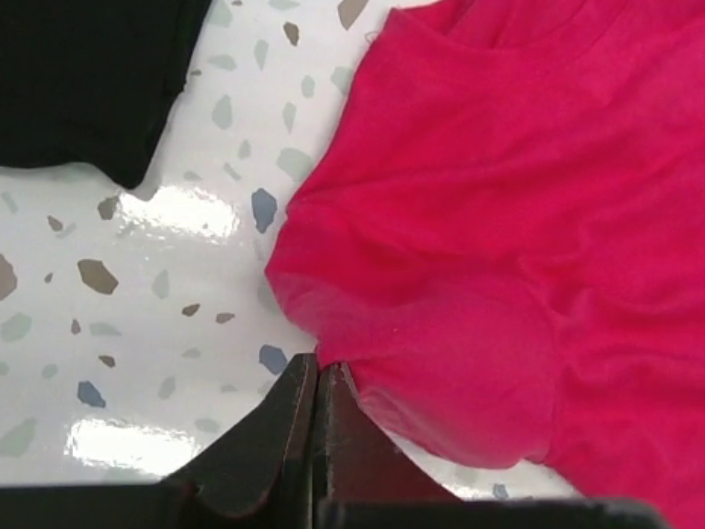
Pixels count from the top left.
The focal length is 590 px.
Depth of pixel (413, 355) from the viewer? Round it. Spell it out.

ten inches

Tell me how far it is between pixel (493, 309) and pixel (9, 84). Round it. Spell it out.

ten inches

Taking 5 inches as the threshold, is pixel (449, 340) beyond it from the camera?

yes

